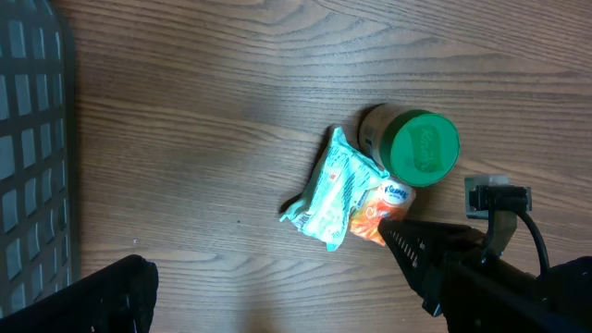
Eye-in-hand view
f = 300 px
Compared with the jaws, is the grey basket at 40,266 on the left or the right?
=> left
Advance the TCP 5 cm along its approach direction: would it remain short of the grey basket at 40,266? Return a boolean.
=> true
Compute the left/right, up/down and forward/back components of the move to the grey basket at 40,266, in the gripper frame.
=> left: 20.1 cm, then down: 10.1 cm, then forward: 10.4 cm
